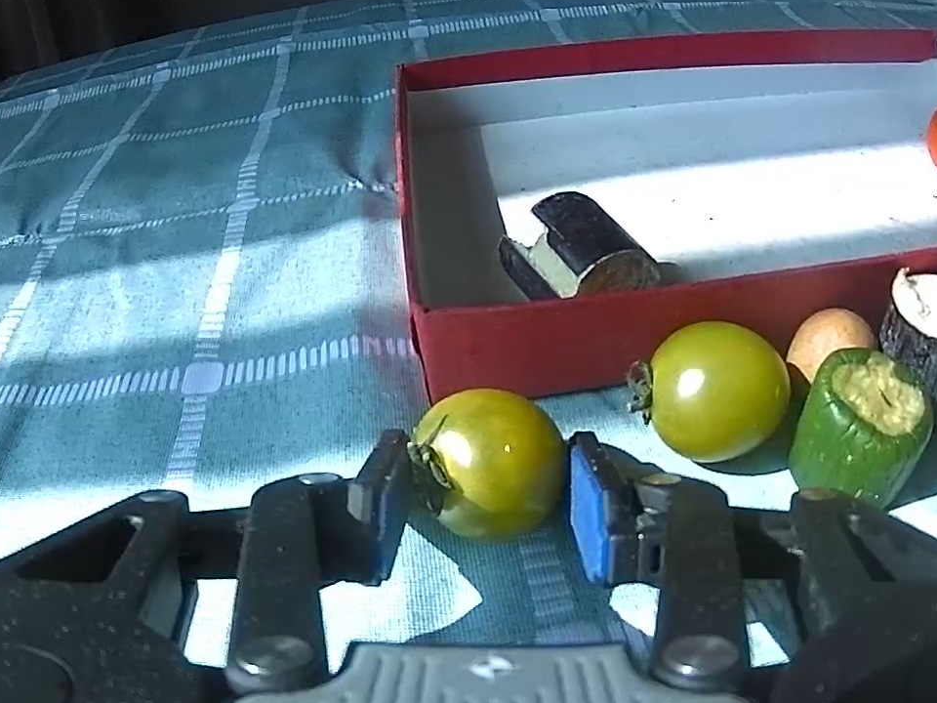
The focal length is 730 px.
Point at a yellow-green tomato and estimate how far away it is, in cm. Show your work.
Position in the image: (501, 454)
Edge pixels: (471, 389), (519, 532)
Apparent span = sqrt((519 - 471)^2 + (532 - 389)^2) = 151 px
Actual span ≈ 3.1 cm
Depth = focal length * actual span / apparent span = 730 * 3.1 / 151 = 15.0 cm
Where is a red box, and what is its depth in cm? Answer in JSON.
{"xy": [783, 145], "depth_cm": 30.3}
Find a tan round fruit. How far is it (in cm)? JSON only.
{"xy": [827, 331], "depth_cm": 17.5}
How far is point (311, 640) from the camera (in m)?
0.065
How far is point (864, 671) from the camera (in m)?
0.053
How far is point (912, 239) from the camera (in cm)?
24.2
